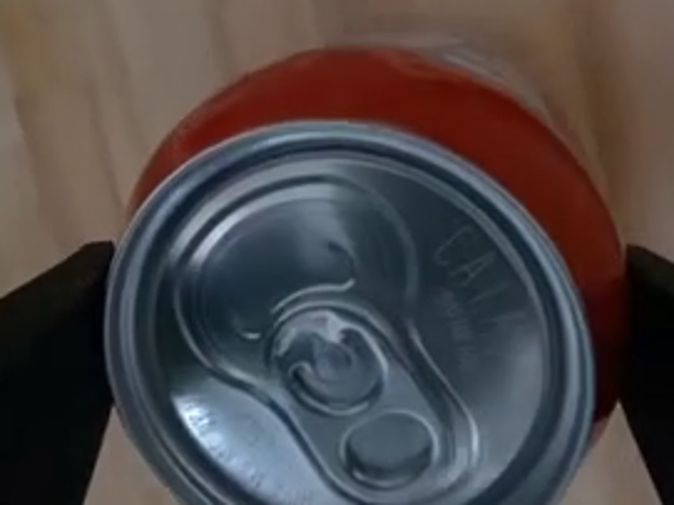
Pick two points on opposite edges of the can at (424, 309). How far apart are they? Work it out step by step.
Physical span ≈ 5.8 cm
Endpoints: (108, 309), (623, 309)
Apparent span = 623 - 108 = 515 px
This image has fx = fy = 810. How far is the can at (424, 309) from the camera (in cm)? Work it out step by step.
Distance = focal length * physical span / apparent span = 810 * 5.8 / 515 = 9.1 cm
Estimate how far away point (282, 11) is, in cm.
20.5
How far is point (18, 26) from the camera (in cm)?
22.3
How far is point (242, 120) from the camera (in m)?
0.089
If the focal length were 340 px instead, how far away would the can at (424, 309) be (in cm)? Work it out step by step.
Distance = focal length * physical span / apparent span = 340 * 5.8 / 515 = 3.8 cm
